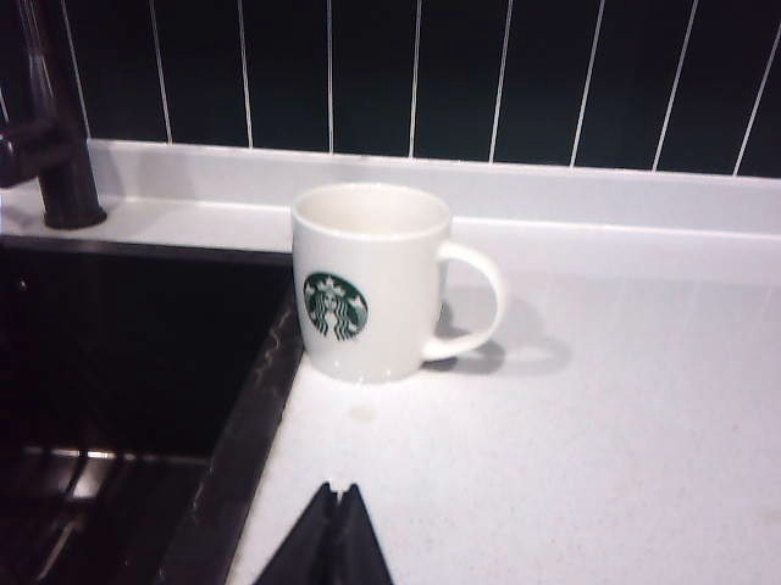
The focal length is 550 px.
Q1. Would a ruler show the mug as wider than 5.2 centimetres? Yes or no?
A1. Yes

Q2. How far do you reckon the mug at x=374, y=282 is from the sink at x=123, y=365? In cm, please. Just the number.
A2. 30.7

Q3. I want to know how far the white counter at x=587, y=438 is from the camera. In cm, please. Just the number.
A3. 27.7

